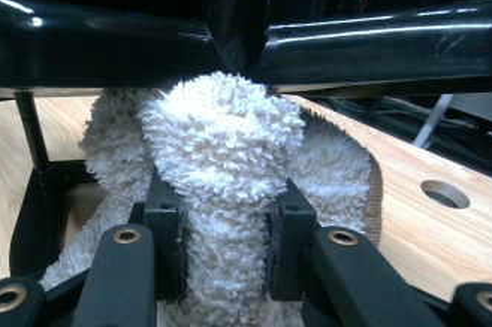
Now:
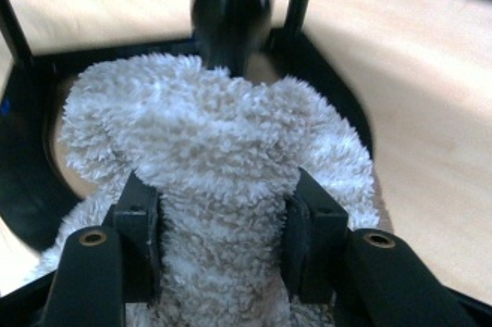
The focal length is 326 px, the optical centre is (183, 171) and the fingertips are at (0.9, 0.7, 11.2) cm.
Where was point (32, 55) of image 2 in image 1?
[48, 162]
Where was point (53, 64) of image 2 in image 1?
[65, 176]
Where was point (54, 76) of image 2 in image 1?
[65, 186]
